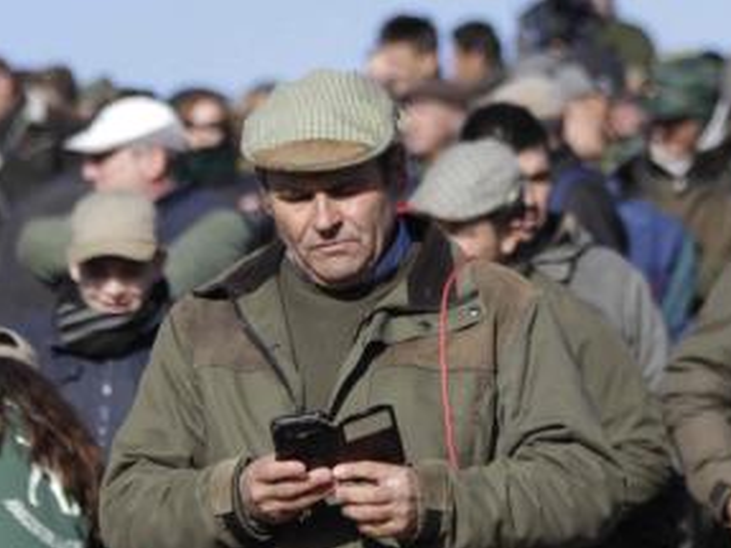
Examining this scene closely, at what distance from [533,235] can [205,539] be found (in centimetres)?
781

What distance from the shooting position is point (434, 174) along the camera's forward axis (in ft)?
63.8

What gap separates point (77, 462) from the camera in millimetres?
16573

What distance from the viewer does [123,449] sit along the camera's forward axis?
13050 mm

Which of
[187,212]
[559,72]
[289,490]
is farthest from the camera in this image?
[559,72]

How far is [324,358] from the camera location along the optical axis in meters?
12.8

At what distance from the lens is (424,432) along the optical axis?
12.6m

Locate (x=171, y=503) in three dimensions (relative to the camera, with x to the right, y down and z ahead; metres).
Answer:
(-0.35, 0.42, 12.55)

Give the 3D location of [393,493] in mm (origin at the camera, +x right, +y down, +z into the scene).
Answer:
(49, 380, 11992)

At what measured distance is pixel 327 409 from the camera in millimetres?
12673

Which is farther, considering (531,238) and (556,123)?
(556,123)

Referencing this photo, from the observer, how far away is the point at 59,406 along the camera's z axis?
1671 centimetres

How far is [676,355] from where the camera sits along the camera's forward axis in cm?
1891

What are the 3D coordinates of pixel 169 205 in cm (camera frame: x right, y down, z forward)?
(-66, -23, 2330)

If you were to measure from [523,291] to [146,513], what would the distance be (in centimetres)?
91

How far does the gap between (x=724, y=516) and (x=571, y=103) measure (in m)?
9.26

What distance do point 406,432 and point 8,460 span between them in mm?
4025

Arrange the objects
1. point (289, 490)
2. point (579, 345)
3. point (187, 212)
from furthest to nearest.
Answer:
point (187, 212)
point (579, 345)
point (289, 490)

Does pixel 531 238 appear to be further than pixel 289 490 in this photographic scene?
Yes

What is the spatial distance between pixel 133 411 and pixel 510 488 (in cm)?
99

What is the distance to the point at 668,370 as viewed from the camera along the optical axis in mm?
18975

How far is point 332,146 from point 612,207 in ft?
35.7

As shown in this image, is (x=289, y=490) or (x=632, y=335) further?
(x=632, y=335)
